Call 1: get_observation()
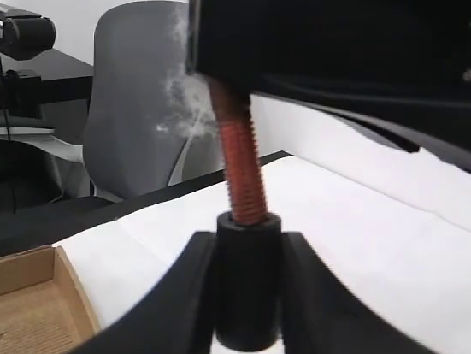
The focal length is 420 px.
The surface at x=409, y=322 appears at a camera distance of 17.2 in.
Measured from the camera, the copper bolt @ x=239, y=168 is 4.2 in away.
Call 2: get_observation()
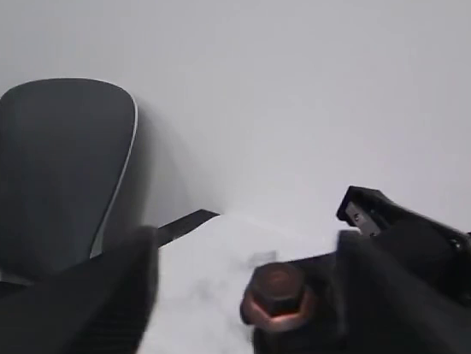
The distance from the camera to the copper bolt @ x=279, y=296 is 4.4 in.
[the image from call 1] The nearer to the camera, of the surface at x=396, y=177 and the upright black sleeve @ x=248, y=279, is the upright black sleeve @ x=248, y=279.
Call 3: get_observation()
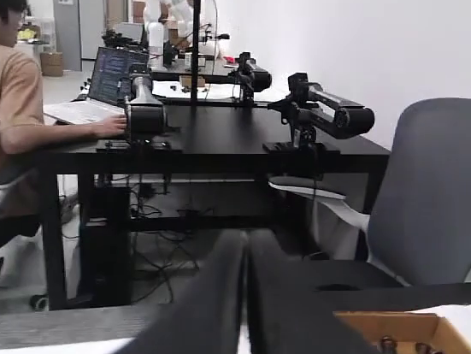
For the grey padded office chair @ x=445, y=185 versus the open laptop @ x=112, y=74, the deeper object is the open laptop.
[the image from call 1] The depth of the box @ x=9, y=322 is 16.0 in.
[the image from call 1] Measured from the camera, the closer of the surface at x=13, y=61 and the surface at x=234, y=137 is the surface at x=234, y=137.
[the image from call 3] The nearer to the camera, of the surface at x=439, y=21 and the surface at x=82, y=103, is the surface at x=439, y=21.
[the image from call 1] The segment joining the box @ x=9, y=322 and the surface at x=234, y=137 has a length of 15.5 in.
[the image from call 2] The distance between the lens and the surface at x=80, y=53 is 40.7 in.
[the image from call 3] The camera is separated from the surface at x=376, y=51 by 62.1 in.
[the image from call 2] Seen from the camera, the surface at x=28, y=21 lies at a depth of 43.8 in.
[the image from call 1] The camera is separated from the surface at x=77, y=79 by 48.9 in.
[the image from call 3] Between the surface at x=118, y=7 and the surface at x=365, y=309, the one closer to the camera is the surface at x=365, y=309.
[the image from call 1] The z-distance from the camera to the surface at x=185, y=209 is 23.8 in.
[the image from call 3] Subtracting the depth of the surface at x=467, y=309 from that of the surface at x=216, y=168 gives 28.9 in.
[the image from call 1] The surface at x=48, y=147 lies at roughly 47.5 in from the camera.
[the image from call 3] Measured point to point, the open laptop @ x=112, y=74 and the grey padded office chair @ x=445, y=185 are 55.3 in apart.
